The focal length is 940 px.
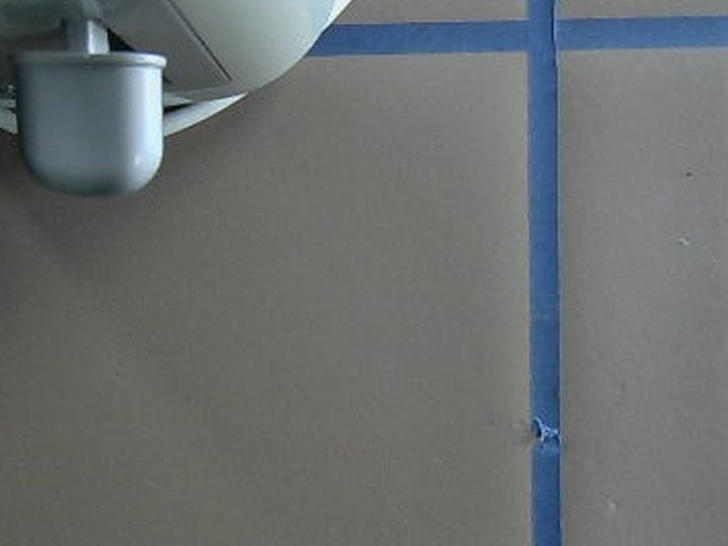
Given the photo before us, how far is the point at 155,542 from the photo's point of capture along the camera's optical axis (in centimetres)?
32.4

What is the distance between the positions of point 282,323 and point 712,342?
0.486ft

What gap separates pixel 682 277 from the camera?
323 mm

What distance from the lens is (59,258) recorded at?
1.049ft

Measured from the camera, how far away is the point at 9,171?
0.319 meters

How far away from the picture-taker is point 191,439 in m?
0.322

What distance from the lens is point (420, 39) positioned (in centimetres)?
31.9

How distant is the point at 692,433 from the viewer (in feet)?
1.064

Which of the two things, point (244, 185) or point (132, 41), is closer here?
point (132, 41)

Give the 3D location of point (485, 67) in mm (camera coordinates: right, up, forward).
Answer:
(41, 68, 319)

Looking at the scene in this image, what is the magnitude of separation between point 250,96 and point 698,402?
0.609 feet

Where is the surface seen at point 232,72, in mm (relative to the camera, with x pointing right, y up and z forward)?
(-36, 55, 262)

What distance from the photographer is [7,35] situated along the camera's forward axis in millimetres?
184

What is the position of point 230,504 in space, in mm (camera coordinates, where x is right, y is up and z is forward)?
(-46, -80, 323)

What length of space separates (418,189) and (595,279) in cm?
6.8

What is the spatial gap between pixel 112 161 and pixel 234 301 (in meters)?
0.142

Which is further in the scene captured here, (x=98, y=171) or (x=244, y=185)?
(x=244, y=185)

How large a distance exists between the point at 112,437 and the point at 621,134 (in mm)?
201

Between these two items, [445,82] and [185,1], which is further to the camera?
[445,82]

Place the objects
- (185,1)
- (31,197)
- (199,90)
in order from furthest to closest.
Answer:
(31,197) → (199,90) → (185,1)

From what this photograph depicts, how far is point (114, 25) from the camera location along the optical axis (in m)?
0.185

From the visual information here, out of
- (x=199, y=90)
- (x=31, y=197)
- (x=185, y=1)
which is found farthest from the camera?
(x=31, y=197)

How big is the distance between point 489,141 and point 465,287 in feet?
0.163
